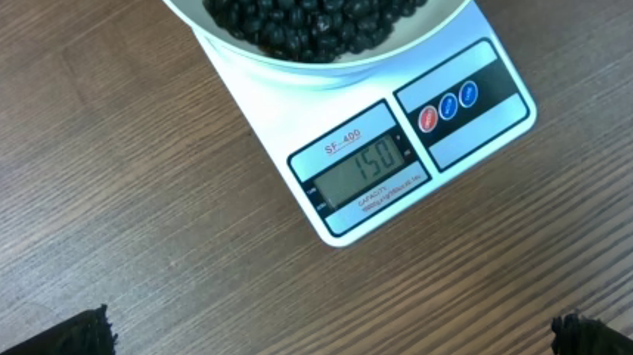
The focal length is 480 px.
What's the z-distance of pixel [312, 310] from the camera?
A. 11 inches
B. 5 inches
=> A
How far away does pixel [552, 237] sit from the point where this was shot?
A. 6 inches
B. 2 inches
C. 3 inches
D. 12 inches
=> D
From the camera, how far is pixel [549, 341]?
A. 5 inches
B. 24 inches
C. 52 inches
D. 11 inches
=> D
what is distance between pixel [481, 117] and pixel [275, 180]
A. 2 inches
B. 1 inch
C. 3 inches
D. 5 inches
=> D
